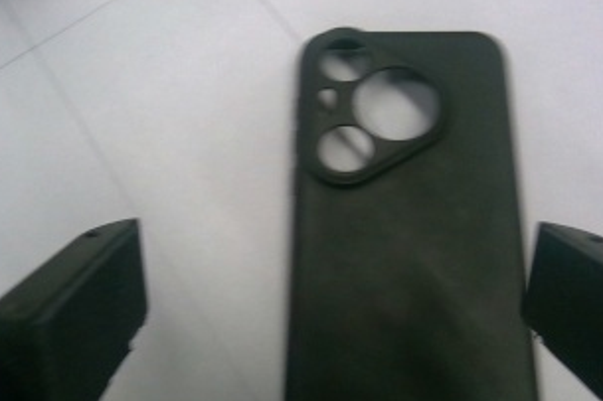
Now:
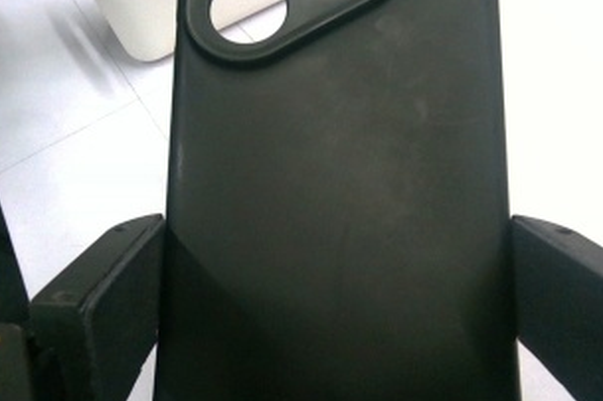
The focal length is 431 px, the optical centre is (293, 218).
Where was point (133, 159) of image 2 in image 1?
[30, 161]
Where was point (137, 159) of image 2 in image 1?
[36, 161]
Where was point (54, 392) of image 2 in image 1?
on the gripper
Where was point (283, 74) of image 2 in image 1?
moved
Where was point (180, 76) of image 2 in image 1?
moved
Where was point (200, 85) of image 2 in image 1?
moved
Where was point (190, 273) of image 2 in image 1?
moved
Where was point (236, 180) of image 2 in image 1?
moved
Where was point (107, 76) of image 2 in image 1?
out of view
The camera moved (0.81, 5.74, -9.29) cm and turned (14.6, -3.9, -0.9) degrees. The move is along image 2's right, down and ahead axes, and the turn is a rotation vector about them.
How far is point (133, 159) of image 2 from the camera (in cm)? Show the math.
Match in image 1: (30, 161)
Lens distortion: small
Without the rotation = (30, 161) rotated by (-14.6, 3.9, 0.9) degrees = (69, 268)
Disparity in y = 268 − 159 = 109 px
Pixels from centre = 268 − 218 = 50 px
Depth = (focal length × move down − pixels from centre × move ahead) ÷ disparity = (431 × 5.74 − 50 × (-9.29)) ÷ 109 = (2473.94 − (-464.5)) ÷ 109 = 2938.44 ÷ 109 = 27.0 cm
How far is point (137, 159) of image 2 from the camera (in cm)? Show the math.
Match in image 1: (36, 161)
Lens distortion: small
Without the rotation = (36, 161) rotated by (-14.6, 3.9, 0.9) degrees = (75, 268)
Disparity in y = 268 − 159 = 109 px
Pixels from centre = 268 − 218 = 50 px
Depth = (focal length × move down − pixels from centre × move ahead) ÷ disparity = (431 × 5.74 − 50 × (-9.29)) ÷ 109 = (2473.94 − (-464.5)) ÷ 109 = 2938.44 ÷ 109 = 27.0 cm
